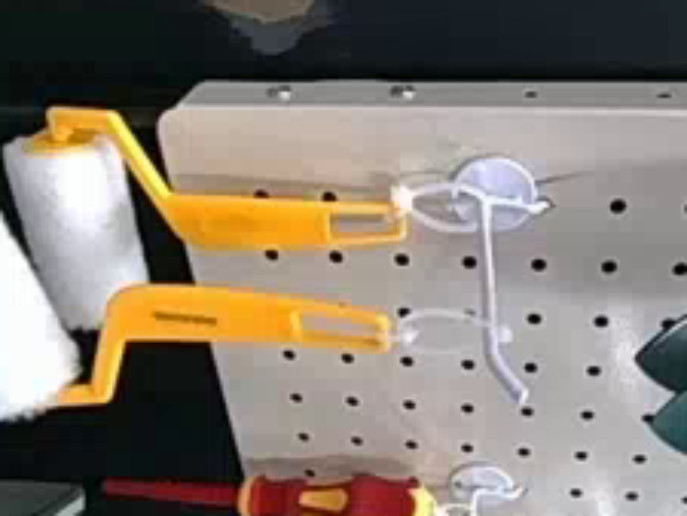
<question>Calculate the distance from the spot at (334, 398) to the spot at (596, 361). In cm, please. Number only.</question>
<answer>13.1</answer>
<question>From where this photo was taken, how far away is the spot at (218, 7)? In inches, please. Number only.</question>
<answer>11.5</answer>
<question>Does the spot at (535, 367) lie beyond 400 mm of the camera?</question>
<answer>No.</answer>
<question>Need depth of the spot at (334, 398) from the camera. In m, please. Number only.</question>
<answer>0.341</answer>
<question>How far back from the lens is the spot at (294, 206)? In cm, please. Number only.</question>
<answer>25.8</answer>
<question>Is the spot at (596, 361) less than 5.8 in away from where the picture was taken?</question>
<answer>No.</answer>
